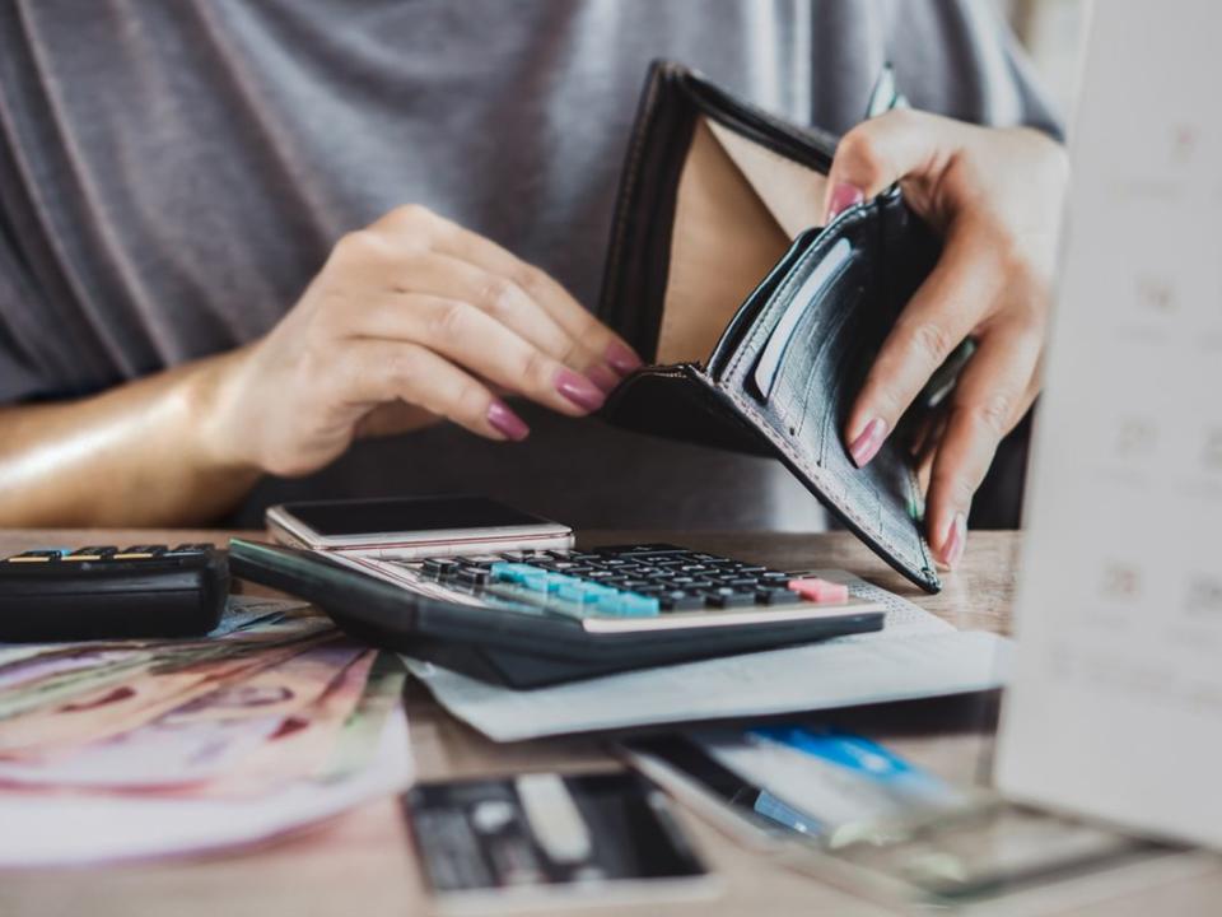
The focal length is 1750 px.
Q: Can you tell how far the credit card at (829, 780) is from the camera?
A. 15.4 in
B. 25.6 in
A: A
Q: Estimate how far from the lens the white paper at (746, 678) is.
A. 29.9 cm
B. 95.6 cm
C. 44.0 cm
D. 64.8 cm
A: C
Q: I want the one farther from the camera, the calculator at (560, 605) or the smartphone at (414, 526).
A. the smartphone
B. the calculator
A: A
